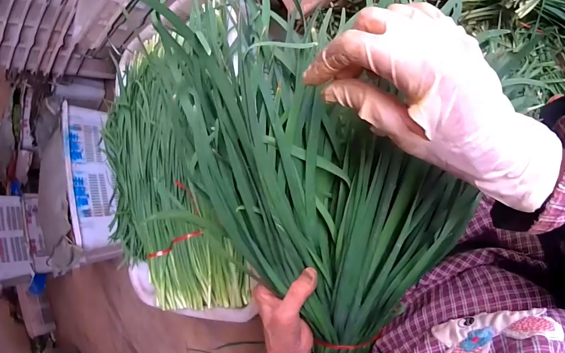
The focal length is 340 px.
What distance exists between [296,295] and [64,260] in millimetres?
1206

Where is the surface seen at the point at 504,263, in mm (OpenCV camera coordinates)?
(258, 104, 323)

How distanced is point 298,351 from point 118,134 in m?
0.614

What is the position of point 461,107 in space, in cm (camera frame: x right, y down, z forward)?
(8.9, -3.6, 14.9)

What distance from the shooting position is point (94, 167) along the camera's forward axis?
4.143 feet

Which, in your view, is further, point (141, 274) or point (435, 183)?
point (141, 274)

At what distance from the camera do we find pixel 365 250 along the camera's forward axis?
1.018 feet

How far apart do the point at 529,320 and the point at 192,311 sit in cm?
57.2

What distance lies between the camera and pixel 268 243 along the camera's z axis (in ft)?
0.978

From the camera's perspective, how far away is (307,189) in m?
0.285

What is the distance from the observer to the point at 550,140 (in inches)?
6.04

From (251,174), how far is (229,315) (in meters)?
0.388

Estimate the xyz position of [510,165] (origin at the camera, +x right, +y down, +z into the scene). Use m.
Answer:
(0.124, -0.007, 0.153)

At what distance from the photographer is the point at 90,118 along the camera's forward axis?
1328 millimetres

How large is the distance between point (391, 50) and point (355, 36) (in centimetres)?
2.2

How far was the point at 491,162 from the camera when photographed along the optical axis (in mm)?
155

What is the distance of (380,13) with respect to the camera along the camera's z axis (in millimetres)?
166

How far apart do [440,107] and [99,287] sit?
2227 millimetres

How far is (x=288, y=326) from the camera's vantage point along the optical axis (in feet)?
1.046
